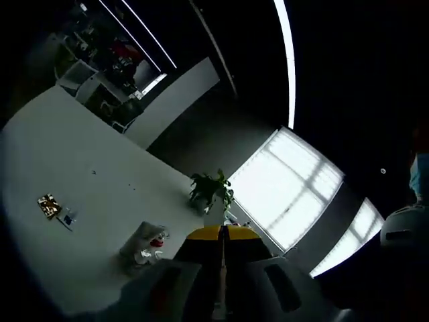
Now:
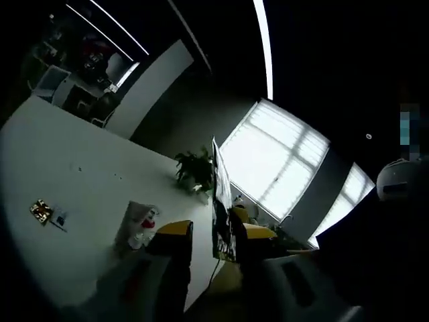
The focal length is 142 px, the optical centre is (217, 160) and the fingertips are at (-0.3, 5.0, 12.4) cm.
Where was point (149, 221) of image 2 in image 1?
[158, 241]
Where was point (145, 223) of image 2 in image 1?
[154, 242]
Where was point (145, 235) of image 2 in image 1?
[152, 252]
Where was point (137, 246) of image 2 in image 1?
[142, 262]
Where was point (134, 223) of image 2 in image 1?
[143, 240]
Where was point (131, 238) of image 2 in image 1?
[138, 253]
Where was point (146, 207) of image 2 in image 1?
[157, 228]
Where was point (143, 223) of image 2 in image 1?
[152, 241]
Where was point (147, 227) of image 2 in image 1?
[155, 245]
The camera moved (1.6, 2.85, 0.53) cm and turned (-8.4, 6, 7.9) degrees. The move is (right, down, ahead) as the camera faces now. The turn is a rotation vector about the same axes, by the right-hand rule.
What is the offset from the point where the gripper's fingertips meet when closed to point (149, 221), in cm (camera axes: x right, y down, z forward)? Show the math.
Match in image 1: (158, 241)
Lens distortion: too large to triangulate
Depth: about 29.9 cm
Right of the camera: about -16.9 cm
Down from the camera: about 15.1 cm
From the fingertips = (right, down, depth) - fingertips = (-16.9, 15.1, 29.9) - (-0.3, 5.0, 12.4) = (-16.6, 10.1, 17.5) cm
Between the fingers? no
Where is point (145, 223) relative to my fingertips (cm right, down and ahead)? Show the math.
Match in image 1: (154, 242)
Lens distortion: too large to triangulate
Depth: about 29.1 cm
Right of the camera: about -17.5 cm
Down from the camera: about 15.4 cm
From the fingertips = (right, down, depth) - fingertips = (-17.5, 15.4, 29.1) - (-0.3, 5.0, 12.4) = (-17.2, 10.4, 16.7) cm
Between the fingers? no
